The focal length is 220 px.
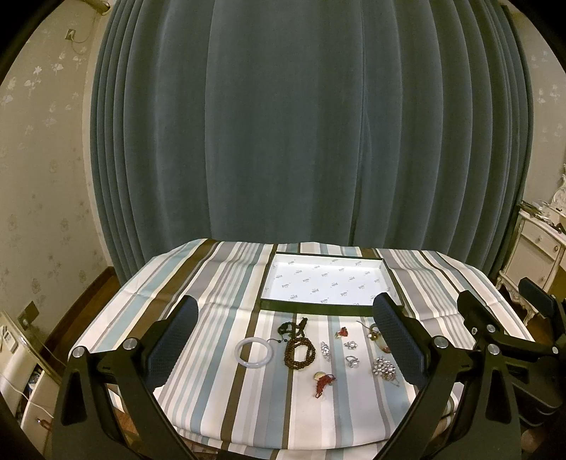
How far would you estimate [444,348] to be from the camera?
57mm

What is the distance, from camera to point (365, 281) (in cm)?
55.8

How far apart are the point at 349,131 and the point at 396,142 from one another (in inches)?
8.81

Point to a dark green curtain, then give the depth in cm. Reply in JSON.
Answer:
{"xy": [300, 123], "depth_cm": 78.2}

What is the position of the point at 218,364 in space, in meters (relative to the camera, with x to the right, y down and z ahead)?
(-0.121, 0.229, 0.324)

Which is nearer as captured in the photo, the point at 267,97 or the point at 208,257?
the point at 208,257

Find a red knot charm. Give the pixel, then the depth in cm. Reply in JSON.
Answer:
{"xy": [322, 380], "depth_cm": 30.0}

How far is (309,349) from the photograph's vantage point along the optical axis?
36.5cm

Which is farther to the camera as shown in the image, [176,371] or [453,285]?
[453,285]

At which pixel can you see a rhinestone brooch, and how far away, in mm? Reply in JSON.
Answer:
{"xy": [383, 368], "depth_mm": 313}

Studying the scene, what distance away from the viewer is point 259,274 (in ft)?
1.943

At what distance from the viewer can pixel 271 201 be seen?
3.083ft

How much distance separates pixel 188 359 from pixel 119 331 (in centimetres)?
19.6

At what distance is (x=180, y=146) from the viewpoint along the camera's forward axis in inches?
32.65

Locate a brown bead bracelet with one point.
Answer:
(300, 353)

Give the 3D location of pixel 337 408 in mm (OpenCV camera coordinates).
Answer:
(80, 268, 252)

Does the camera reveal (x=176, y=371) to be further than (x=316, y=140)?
No

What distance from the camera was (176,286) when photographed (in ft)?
1.682

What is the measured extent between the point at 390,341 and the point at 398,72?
1054mm

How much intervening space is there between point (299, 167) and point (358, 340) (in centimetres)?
69.6

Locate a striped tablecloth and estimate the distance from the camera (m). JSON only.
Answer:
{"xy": [198, 283], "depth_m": 0.538}

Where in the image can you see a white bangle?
[253, 352]

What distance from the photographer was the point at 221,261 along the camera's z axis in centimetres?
64.7
